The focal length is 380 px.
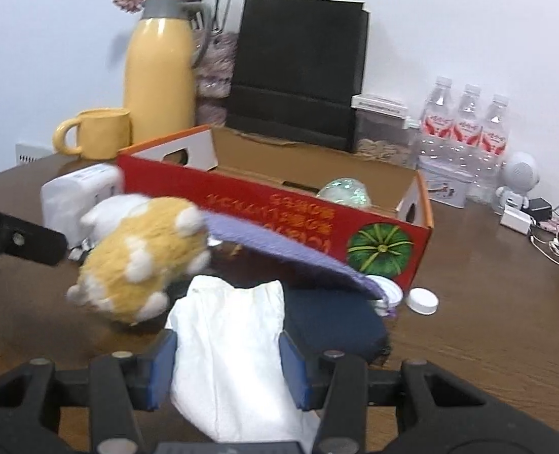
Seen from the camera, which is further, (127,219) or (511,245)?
(511,245)

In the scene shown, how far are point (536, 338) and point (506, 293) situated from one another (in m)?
0.082

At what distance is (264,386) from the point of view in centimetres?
11.4

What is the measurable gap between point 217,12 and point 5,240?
69.9cm

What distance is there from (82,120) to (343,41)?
1.574 feet

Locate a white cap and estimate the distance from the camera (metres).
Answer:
(422, 300), 0.322 metres

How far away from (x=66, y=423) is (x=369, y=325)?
0.661 feet

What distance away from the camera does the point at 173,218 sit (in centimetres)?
24.7

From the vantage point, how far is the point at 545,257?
50.3cm

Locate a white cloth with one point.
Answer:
[232,348]

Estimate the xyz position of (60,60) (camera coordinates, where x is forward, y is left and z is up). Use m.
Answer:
(0.994, 0.690, 0.558)

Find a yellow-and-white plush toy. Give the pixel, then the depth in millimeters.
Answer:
[141, 257], 217 millimeters

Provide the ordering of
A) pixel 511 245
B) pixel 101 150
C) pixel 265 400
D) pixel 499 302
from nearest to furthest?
pixel 265 400
pixel 499 302
pixel 511 245
pixel 101 150

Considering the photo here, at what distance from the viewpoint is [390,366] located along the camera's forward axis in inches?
10.02

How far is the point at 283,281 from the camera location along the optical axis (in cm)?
29.8

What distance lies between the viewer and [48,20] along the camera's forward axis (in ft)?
3.130

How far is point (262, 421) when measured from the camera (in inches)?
4.13

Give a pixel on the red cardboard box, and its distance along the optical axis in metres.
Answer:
(283, 212), 0.348 metres

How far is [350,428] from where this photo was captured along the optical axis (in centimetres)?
6.2

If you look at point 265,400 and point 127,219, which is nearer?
point 265,400

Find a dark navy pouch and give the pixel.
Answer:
[333, 318]

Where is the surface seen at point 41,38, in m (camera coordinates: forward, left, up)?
(0.988, 0.784, 0.668)
